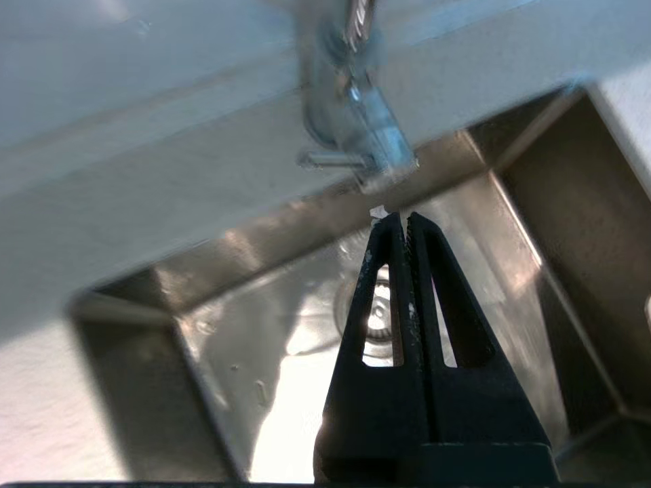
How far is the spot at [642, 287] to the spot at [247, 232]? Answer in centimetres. 40.8 centimetres.
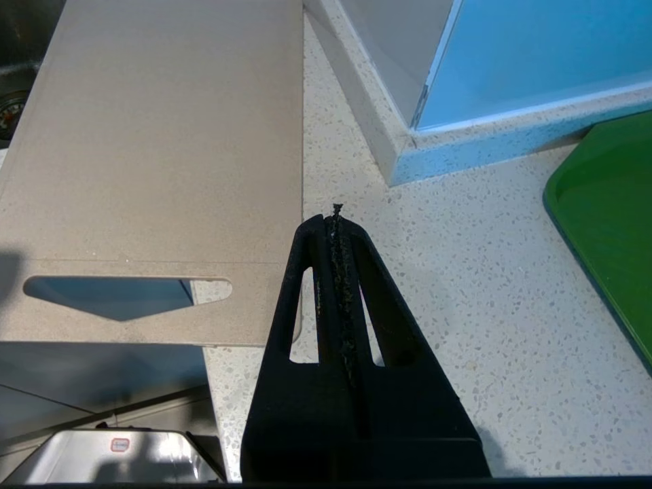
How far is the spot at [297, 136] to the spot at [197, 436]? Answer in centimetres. 74.9 centimetres.
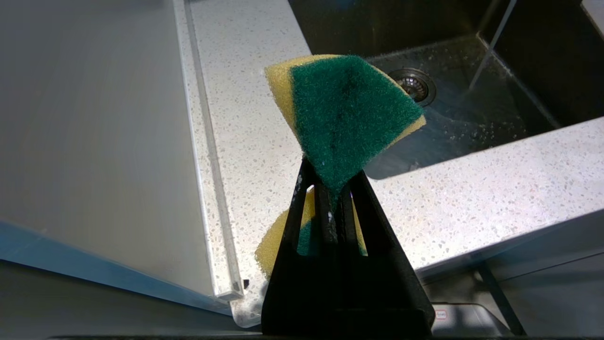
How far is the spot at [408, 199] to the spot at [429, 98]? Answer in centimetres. 42.5 centimetres.
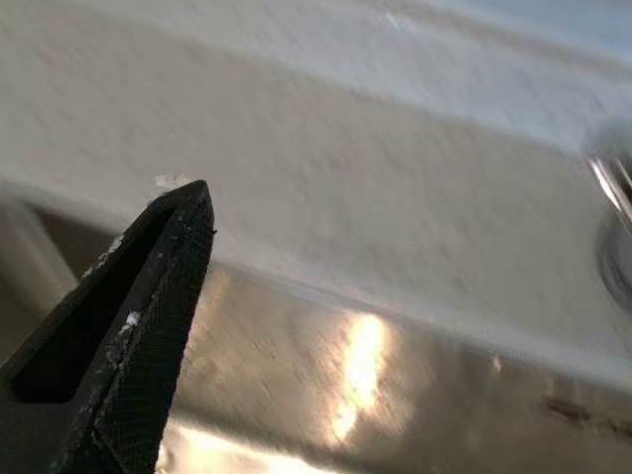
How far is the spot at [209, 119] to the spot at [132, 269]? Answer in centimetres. 18.7 centimetres.
